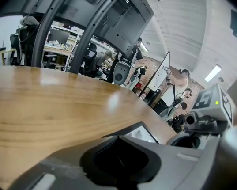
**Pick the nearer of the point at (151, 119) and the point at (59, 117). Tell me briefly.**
The closer one is the point at (59, 117).

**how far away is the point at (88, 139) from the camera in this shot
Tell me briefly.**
The depth is 9 cm.

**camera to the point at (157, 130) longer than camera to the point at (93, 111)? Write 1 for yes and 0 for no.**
1

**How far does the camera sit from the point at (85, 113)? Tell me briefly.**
Depth: 14 cm.

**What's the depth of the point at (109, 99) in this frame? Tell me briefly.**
The camera is 26 cm from the point at (109, 99).

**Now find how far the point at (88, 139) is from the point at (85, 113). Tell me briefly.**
Best guess: 6 cm.

